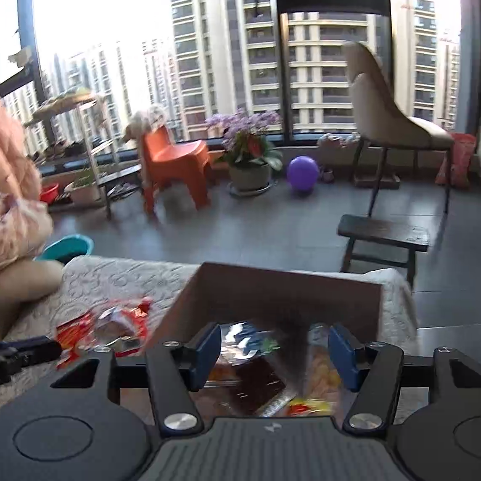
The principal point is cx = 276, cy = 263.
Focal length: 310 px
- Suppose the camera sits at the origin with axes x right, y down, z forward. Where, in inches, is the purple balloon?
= (6.6, -19.8, 69.2)
